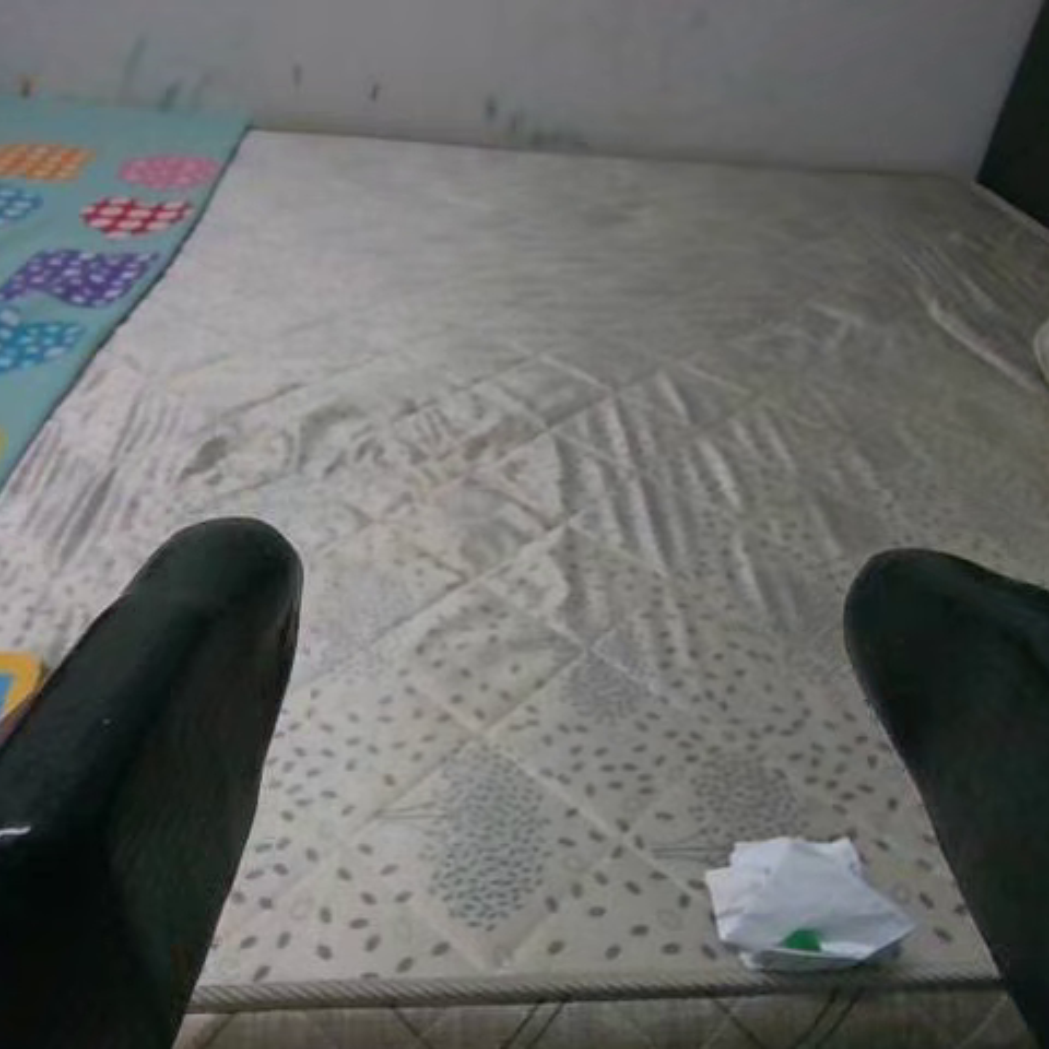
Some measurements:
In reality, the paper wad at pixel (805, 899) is 0.084m wide.
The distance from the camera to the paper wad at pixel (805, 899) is 0.435m.
